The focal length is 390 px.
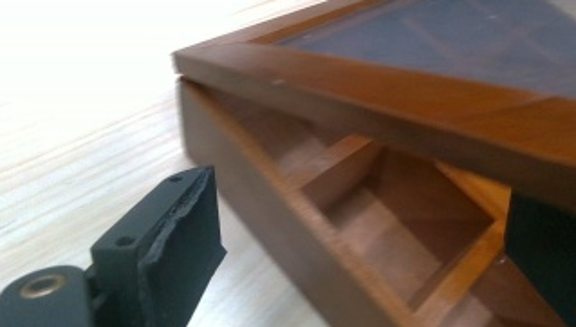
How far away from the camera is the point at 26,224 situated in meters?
0.175

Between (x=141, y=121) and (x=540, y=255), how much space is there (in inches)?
7.58

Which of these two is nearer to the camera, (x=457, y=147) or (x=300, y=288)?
(x=457, y=147)

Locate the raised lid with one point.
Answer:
(501, 100)

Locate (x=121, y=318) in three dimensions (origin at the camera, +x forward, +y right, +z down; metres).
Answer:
(0.068, -0.028, 0.026)

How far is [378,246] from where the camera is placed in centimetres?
18.8

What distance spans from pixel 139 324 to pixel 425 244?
0.152 meters

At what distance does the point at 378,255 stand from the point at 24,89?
19.9 centimetres

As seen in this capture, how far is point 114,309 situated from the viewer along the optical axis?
0.067 m

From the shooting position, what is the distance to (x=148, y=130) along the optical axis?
21.1cm

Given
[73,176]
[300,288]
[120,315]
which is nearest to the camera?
[120,315]

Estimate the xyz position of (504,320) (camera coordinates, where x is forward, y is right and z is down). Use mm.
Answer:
(169, 98, 71)

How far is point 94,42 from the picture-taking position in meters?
0.242

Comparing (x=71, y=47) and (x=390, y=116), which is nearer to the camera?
(x=390, y=116)

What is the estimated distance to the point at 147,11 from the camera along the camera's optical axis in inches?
10.42

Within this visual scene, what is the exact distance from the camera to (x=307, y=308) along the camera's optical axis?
170 millimetres

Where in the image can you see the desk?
(51, 127)

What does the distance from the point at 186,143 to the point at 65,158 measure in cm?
5.6

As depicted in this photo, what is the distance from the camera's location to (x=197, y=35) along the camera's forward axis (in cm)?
26.0
